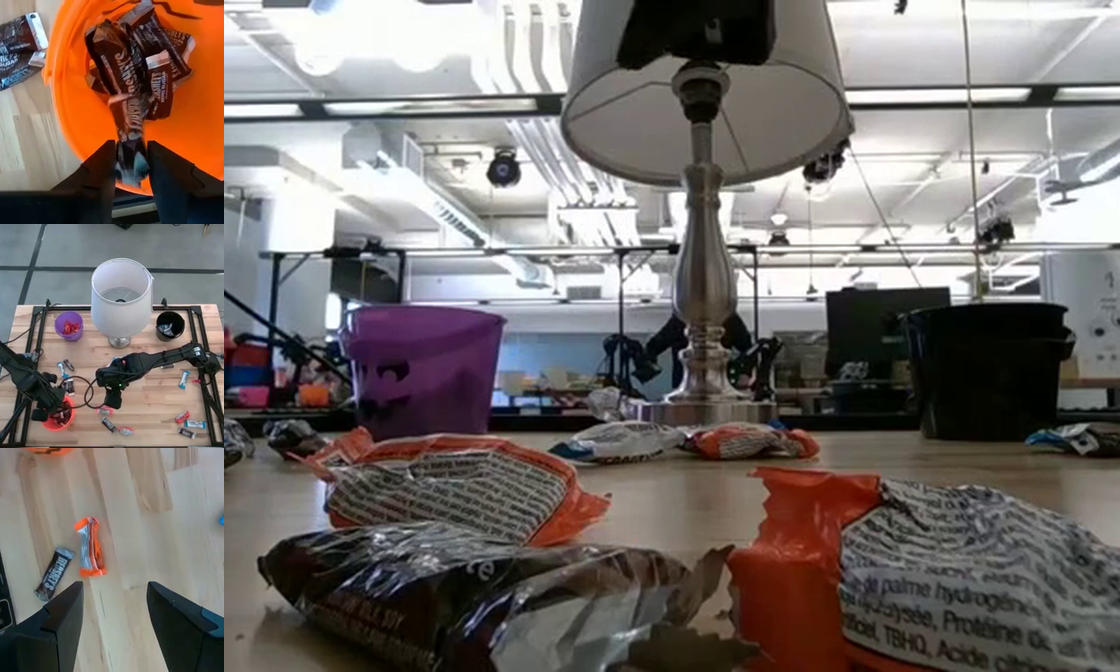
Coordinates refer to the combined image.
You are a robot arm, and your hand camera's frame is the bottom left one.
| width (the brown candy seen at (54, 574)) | 1.0 in |
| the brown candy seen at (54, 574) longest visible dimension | 3.4 in |
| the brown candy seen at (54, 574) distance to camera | 11.7 in |
